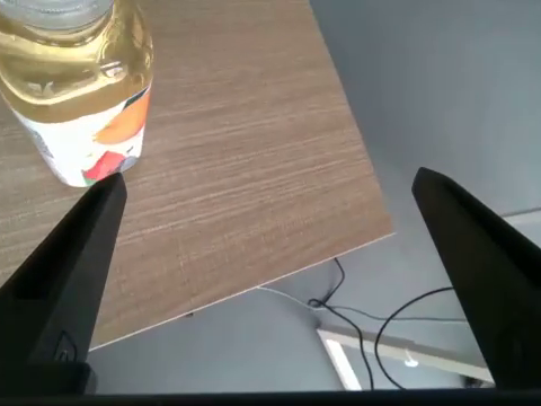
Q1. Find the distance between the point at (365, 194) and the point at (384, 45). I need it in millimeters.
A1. Roughly 1314 millimeters.

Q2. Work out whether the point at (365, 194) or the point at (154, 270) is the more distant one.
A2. The point at (365, 194).

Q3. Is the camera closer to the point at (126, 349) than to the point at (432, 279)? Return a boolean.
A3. True

